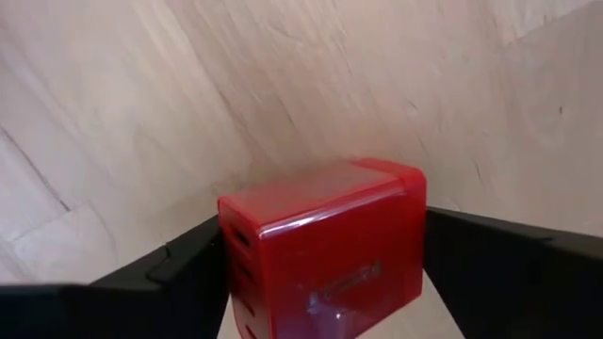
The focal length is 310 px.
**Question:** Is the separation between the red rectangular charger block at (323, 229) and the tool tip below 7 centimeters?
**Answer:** yes

